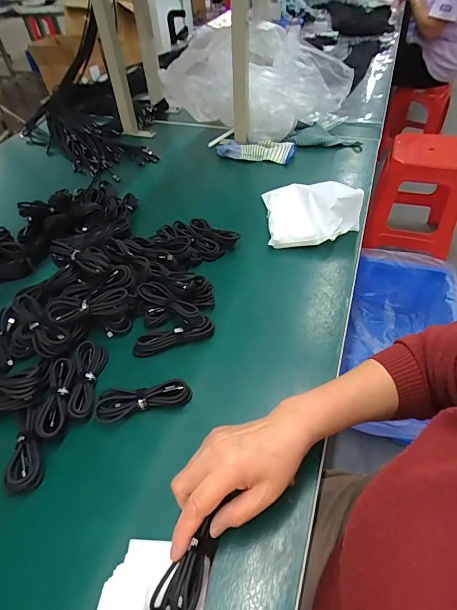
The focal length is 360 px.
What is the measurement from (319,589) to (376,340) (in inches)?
46.49

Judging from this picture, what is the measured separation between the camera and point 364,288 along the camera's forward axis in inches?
60.16

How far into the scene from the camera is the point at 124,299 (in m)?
0.527

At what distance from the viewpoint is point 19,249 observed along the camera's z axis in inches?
25.22

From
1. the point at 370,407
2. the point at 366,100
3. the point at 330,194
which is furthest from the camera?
the point at 366,100

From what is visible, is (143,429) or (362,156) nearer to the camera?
(143,429)

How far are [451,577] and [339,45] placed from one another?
168.9 centimetres

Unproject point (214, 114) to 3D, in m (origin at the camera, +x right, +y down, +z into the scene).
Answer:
(-0.036, -0.481, 0.919)

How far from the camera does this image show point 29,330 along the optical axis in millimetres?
496

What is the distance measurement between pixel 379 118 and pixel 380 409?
101.7cm

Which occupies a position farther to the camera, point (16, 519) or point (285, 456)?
point (16, 519)

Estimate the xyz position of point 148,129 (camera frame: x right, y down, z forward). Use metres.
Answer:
(-0.233, -0.513, 1.066)

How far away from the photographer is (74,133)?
0.962 metres

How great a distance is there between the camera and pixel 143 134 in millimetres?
1027

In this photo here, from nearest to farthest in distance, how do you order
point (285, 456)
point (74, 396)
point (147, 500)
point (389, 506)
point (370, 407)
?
1. point (389, 506)
2. point (285, 456)
3. point (370, 407)
4. point (147, 500)
5. point (74, 396)

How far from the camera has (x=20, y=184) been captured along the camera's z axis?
36.54 inches

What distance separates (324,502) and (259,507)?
7.44 inches

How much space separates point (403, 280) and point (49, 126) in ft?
4.449

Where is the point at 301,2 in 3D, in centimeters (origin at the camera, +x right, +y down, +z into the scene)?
(36.0, -149.1, 179.6)

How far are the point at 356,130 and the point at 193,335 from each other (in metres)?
0.865

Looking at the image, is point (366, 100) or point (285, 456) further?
point (366, 100)

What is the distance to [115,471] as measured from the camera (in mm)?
416

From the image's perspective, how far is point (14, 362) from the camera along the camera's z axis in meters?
0.510
